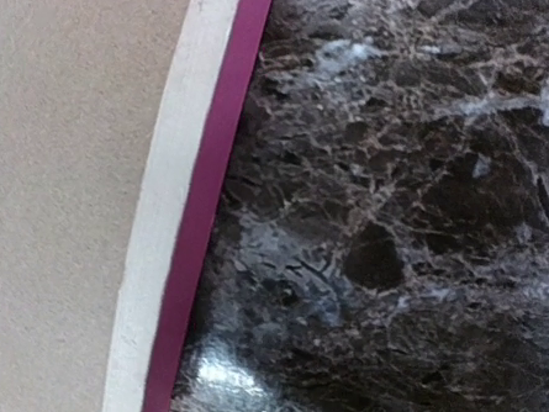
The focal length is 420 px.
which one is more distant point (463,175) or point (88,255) point (88,255)
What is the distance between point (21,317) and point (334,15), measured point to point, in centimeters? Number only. 15
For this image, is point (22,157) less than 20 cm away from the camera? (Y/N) Y.
